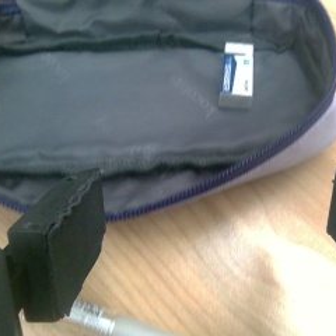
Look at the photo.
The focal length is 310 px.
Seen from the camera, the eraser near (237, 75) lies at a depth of 17.0 cm.
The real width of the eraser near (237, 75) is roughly 1.6 cm.
